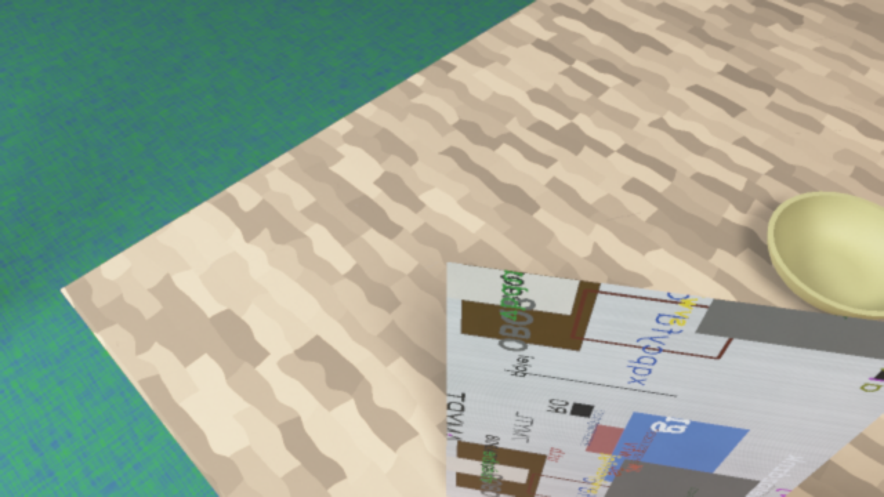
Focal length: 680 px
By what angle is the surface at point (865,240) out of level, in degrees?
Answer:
44°
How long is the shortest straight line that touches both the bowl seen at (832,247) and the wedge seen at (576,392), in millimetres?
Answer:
100mm
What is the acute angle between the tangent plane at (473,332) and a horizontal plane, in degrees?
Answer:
90°
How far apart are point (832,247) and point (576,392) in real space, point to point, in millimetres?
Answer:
258mm
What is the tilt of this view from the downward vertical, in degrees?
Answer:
38°
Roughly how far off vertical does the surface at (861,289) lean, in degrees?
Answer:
90°
